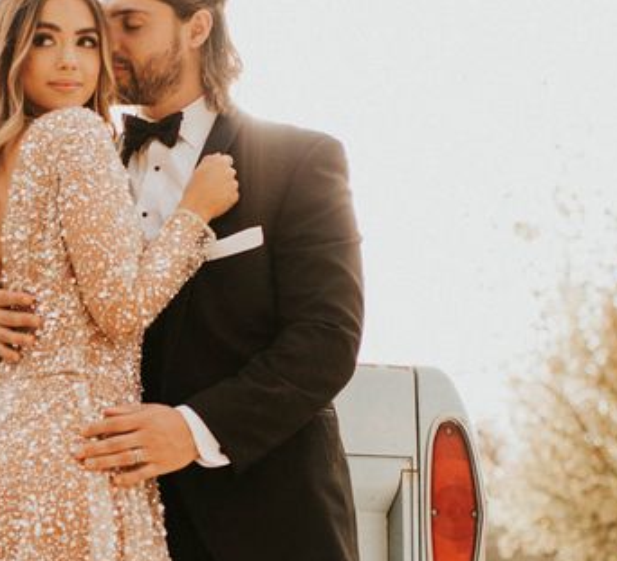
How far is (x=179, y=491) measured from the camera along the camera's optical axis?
2502 millimetres

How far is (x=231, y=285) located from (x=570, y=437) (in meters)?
12.2

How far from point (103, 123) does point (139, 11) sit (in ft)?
0.93

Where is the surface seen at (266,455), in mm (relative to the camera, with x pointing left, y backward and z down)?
(68, -2448, 281)

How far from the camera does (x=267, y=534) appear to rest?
243 cm

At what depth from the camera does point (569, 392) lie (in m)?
14.3

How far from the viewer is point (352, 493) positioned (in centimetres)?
280

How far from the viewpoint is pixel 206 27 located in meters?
2.74

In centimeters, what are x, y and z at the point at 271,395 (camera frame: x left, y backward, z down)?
(6, -241, 18)

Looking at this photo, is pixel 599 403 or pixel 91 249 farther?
pixel 599 403

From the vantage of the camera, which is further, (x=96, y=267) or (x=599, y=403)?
(x=599, y=403)

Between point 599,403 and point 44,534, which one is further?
point 599,403

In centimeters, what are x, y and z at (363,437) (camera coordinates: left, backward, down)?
(-11, -306, 31)

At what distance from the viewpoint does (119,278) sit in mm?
2389

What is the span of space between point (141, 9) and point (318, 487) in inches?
34.8

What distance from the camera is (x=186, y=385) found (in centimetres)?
253

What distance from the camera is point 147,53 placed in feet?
8.85

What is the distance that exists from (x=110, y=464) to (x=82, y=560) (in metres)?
0.15

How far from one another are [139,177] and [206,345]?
371 millimetres

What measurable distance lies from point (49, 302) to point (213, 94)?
51 centimetres

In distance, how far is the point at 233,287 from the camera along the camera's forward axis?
100 inches
